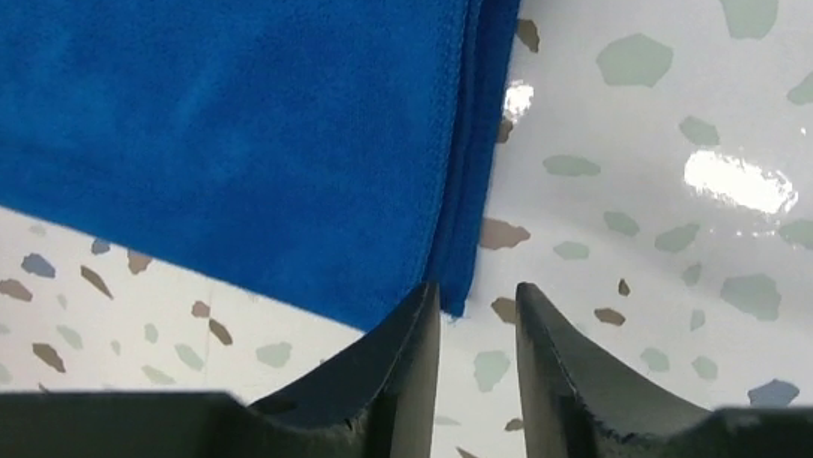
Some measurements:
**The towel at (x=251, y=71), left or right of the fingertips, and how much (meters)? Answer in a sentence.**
I need to move sideways to line up with the towel, and the move is 0.07 m left.

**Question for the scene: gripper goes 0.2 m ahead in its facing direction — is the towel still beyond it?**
No.

